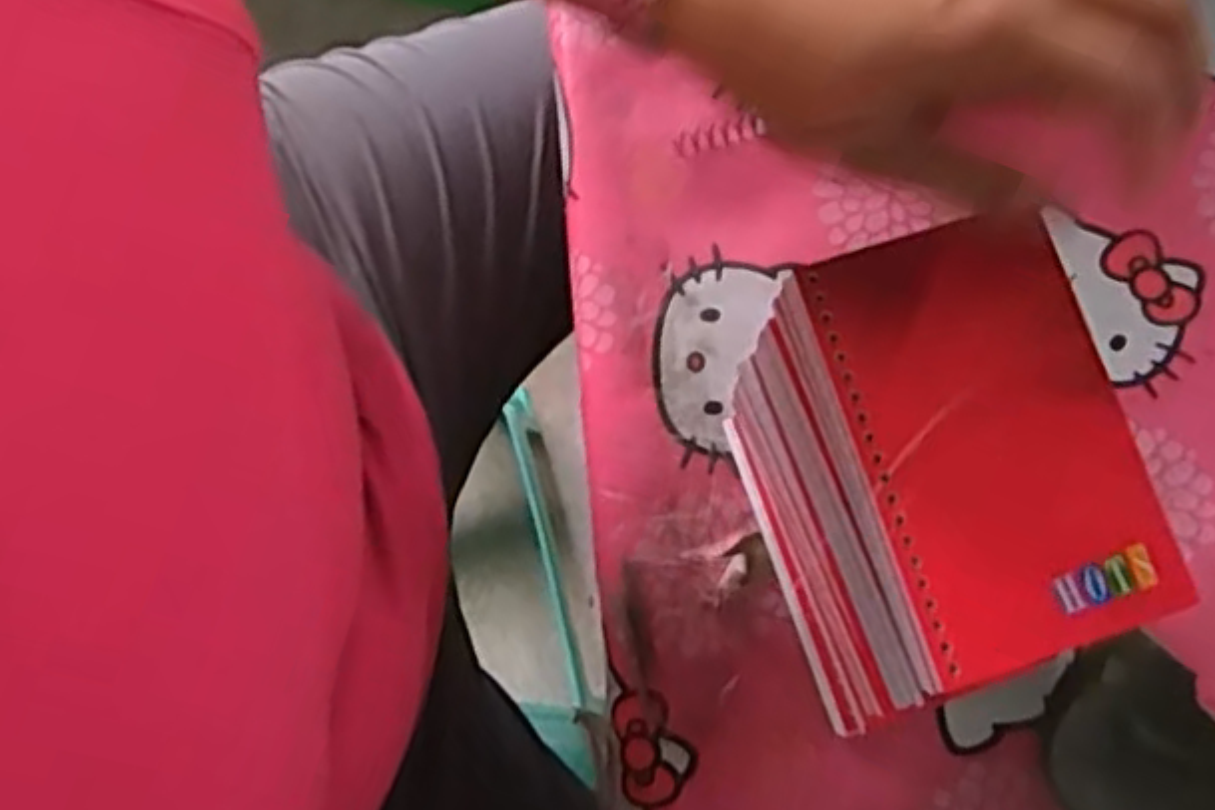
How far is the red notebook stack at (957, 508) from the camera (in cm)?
39.4
